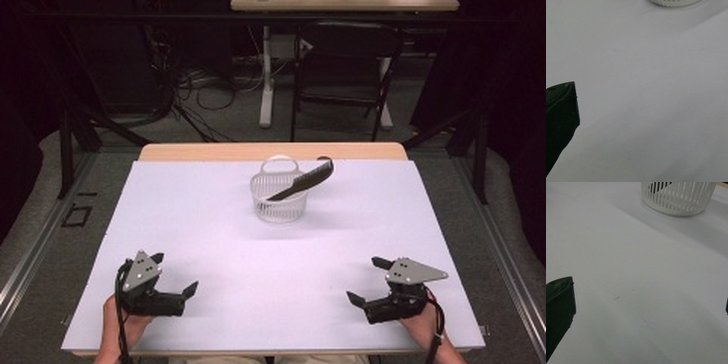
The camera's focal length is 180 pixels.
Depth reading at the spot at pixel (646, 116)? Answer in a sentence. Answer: The camera sees the spot at pixel (646, 116) at a depth of 0.174 meters.
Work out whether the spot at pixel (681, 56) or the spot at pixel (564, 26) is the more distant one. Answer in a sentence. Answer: Between the spot at pixel (564, 26) and the spot at pixel (681, 56), the one that lies farther from the camera is the spot at pixel (564, 26).
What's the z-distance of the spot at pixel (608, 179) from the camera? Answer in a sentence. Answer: The image puts the spot at pixel (608, 179) at a depth of 0.144 meters.
